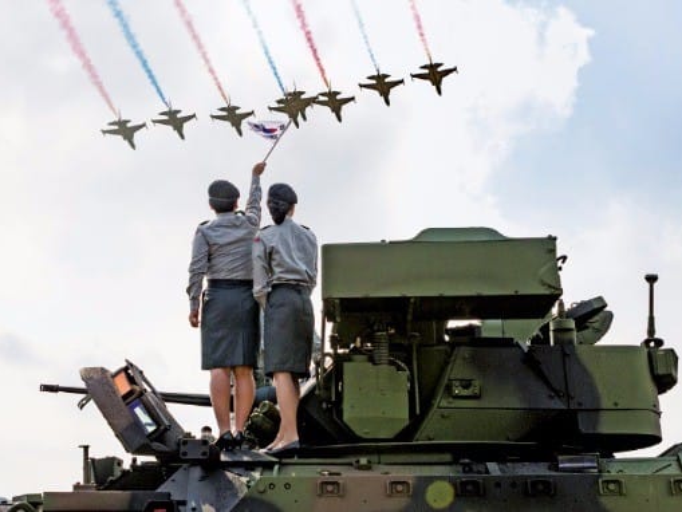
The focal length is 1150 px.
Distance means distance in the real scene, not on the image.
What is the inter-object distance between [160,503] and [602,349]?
3.92 meters

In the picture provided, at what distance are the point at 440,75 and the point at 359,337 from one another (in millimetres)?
27357

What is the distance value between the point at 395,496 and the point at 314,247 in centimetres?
260

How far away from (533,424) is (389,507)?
7.55 ft

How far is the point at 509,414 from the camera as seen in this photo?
911 cm

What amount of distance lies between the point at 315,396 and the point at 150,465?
62.3 inches

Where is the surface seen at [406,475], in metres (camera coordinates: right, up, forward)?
(0.43, -1.43, 7.53)

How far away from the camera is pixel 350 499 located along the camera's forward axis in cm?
727

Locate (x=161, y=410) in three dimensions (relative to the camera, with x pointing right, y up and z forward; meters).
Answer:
(-1.36, -1.18, 8.75)

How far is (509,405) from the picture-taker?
912cm

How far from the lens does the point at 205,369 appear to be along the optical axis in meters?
9.21

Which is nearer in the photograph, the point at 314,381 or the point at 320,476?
the point at 320,476

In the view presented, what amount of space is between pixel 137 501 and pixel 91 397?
1.41m

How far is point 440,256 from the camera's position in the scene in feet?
29.0

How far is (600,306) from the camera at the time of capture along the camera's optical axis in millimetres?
11021

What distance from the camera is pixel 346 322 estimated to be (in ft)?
31.0

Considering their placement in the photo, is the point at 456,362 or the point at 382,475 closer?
the point at 382,475

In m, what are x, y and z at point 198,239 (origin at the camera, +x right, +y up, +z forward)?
(-1.16, 0.14, 9.40)

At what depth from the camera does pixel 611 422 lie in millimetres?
9140

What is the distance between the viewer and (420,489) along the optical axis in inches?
288
